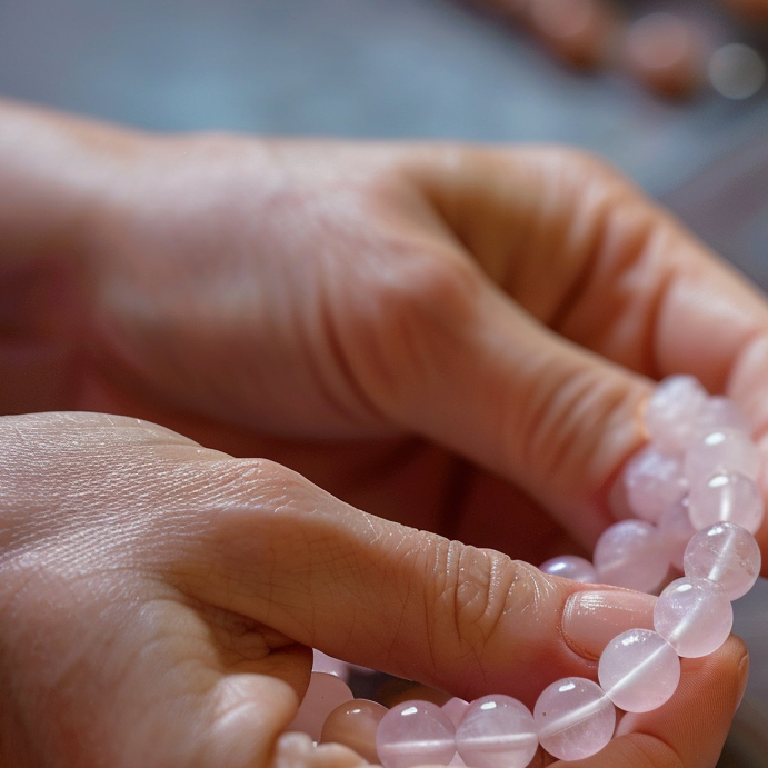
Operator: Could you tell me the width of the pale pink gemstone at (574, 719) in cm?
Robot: 1.0 cm
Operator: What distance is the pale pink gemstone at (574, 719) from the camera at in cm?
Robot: 21.6 cm
